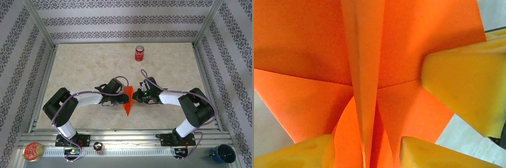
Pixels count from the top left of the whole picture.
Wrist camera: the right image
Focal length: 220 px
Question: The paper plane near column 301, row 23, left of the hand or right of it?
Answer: Left.

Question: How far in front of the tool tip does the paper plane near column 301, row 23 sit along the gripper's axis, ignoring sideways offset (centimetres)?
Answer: Approx. 1.5 cm.

